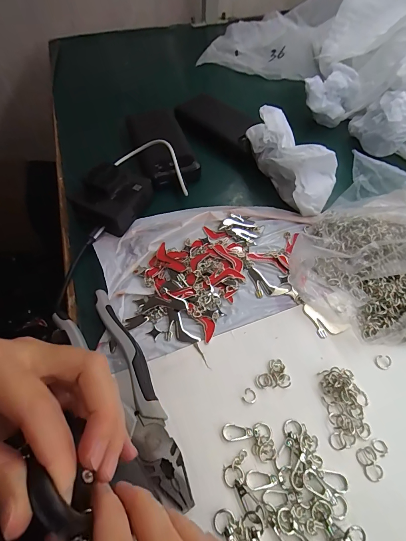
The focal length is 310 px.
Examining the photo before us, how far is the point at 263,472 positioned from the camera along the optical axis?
0.24 meters

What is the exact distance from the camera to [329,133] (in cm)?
51.3

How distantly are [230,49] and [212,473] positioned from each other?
715 millimetres

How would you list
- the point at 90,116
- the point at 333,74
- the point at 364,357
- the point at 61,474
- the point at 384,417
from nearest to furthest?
the point at 61,474, the point at 384,417, the point at 364,357, the point at 333,74, the point at 90,116

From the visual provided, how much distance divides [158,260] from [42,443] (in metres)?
0.23

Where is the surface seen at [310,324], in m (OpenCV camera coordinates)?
(0.108, 0.054, 0.311)

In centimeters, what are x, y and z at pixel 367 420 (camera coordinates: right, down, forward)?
(13.8, 12.7, 26.1)

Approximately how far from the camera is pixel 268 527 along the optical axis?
0.22 meters

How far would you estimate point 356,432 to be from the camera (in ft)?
0.84

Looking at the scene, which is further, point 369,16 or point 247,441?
point 369,16

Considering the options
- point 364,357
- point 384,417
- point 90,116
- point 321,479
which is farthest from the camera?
point 90,116

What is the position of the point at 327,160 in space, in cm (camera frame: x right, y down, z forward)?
(14.5, -12.8, 36.1)

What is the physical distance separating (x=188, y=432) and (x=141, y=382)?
56 millimetres

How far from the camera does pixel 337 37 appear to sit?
49.2 centimetres

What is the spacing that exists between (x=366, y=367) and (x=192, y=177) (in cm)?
30.3

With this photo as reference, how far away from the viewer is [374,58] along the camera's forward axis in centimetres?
45.7

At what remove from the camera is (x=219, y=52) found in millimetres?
629

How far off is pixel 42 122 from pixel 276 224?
0.91 metres

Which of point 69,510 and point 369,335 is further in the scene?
point 369,335

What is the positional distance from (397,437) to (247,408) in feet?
0.41

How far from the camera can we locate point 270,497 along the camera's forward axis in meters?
0.23

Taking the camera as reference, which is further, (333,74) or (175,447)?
(333,74)

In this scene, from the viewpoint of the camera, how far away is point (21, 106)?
916 mm
